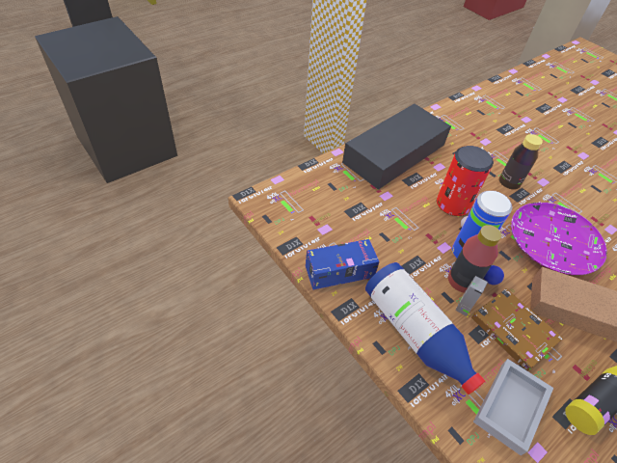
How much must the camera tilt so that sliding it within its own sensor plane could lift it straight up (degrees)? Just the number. 51
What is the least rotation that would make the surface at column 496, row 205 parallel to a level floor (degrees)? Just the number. 1
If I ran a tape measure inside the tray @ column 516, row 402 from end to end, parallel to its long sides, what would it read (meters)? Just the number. 0.09
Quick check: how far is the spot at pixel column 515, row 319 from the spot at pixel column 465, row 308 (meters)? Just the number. 0.08
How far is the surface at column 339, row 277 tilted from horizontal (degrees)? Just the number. 90
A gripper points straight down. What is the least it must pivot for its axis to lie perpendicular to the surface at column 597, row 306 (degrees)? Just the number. 0
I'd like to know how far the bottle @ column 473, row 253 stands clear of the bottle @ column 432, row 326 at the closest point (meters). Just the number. 0.08
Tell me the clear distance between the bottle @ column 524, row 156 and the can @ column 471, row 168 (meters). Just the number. 0.10
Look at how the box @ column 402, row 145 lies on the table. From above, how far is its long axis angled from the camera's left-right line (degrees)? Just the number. 42
